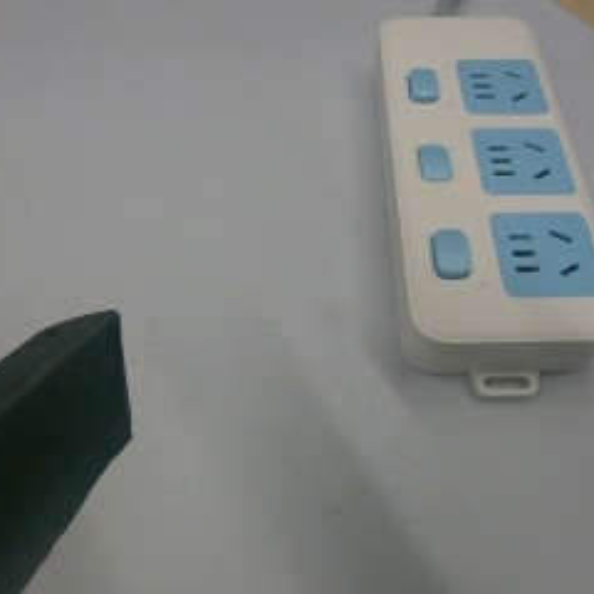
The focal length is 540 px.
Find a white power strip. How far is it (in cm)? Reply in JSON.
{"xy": [511, 310], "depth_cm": 17.0}
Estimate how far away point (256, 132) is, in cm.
25.1
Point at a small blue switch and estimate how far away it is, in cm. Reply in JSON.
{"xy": [449, 246], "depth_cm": 18.0}
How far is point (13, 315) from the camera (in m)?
0.20
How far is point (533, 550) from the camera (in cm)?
16.1
